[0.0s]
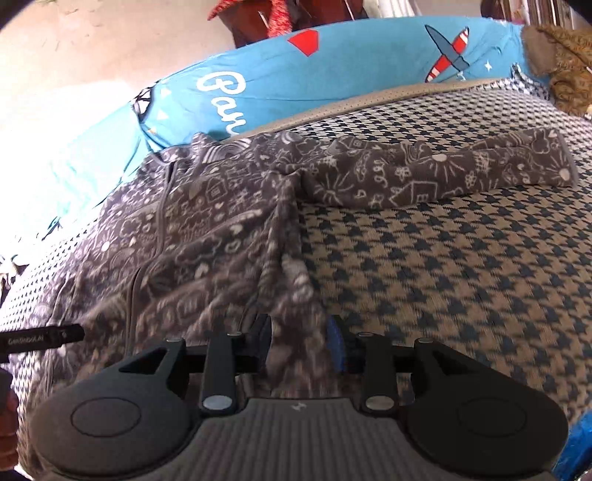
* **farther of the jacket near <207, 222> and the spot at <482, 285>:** The jacket near <207, 222>.
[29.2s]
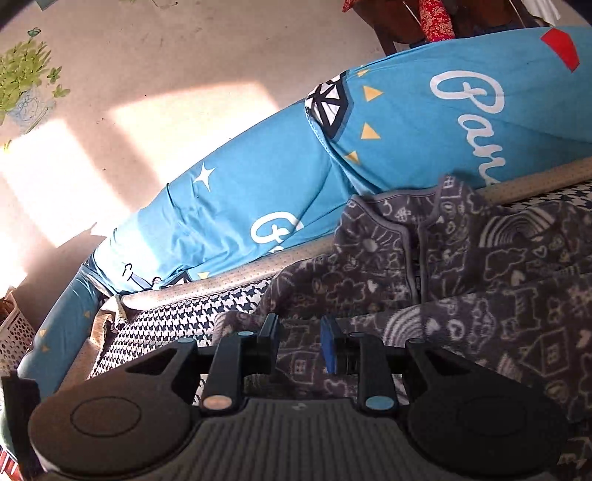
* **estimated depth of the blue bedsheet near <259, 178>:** 34.7 cm.
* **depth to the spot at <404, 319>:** 18.7 cm.
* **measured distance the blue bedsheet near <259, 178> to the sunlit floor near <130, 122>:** 70.5 cm.
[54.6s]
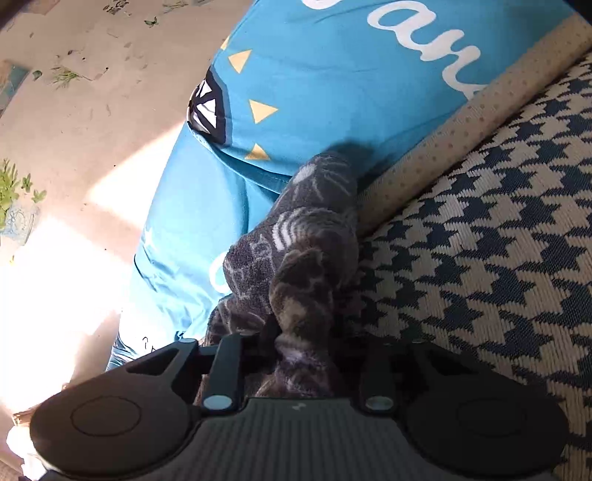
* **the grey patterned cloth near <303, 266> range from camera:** 10.3 cm.
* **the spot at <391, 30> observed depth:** 12.3 cm.
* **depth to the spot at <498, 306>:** 8.5 cm.
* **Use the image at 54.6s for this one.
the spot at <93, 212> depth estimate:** 72.7 cm.
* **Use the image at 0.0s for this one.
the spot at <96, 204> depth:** 47.6 cm.
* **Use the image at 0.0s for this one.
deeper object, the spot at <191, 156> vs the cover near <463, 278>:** The spot at <191, 156>.
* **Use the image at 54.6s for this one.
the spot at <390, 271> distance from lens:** 14.7 cm.
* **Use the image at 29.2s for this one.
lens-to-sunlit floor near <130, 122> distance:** 70.6 cm.
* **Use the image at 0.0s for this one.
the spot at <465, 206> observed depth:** 23.1 cm.
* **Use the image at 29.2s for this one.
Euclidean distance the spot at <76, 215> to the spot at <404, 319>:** 95.5 cm.
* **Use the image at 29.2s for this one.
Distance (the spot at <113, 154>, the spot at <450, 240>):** 93.7 cm.
